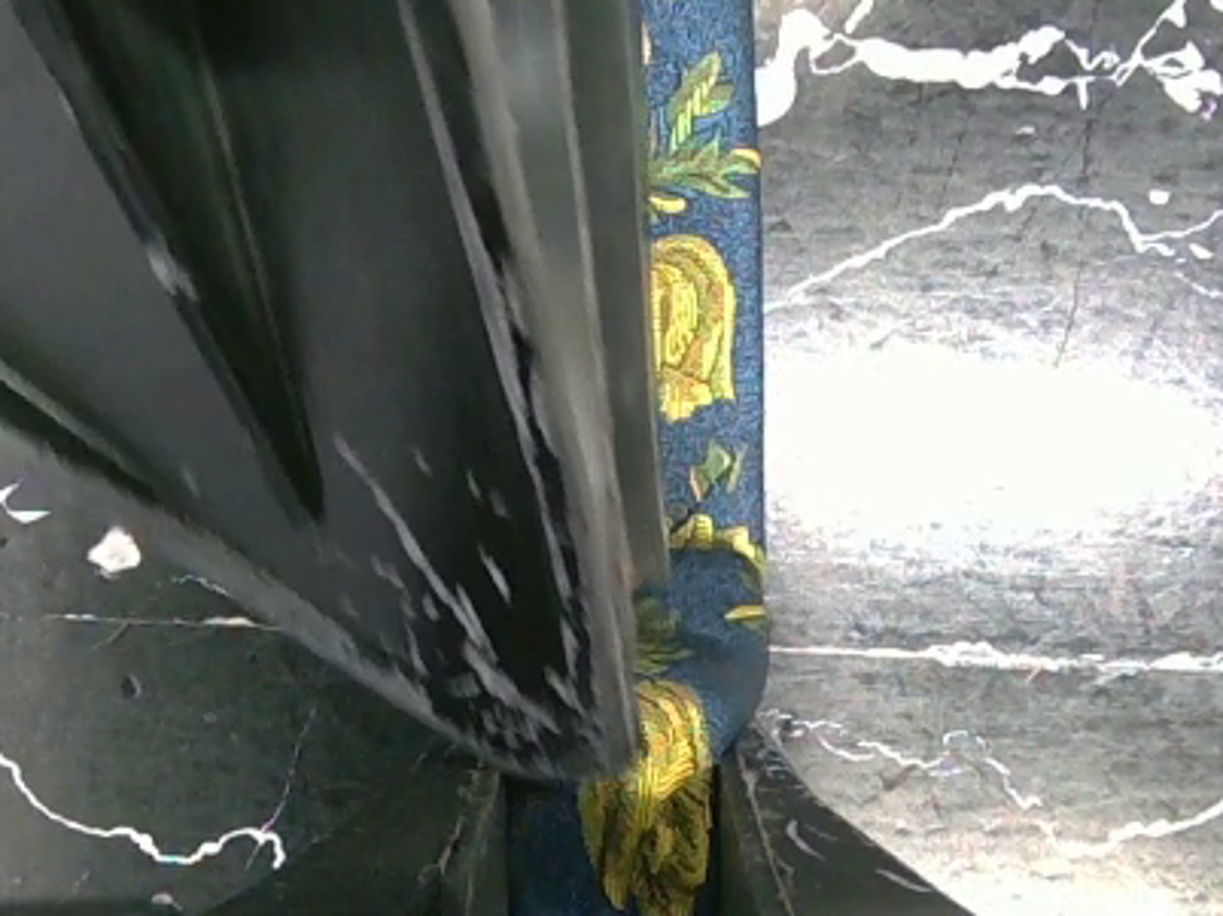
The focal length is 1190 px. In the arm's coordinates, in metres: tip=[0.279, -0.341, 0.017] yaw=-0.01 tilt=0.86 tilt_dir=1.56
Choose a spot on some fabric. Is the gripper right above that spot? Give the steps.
Fabric: at (609, 853)
Spot straight below the gripper: (628, 728)
Offset right in the picture ≈ -0.002 m
Offset up in the picture ≈ -0.010 m
Picture right, in the arm's axes = (cos(yaw), sin(yaw)) = (cos(-0.01), sin(-0.01)) = (1.000, -0.010)
Picture up, in the arm's axes = (-sin(yaw), cos(yaw)) = (0.010, 1.000)
Move = offset right × picture right + offset up × picture up = -0.002 × (1.000, -0.010) + (-0.010) × (0.010, 1.000) = (-0.002, -0.010) m
New position = tip + move = (0.279, -0.341) + (-0.002, -0.010) = (0.277, -0.351) m
Distance to move = √((-0.002)² + (-0.010)²) = 0.010 m
Lined up (within 0.02 m)? 0.010 < 0.02, so yes
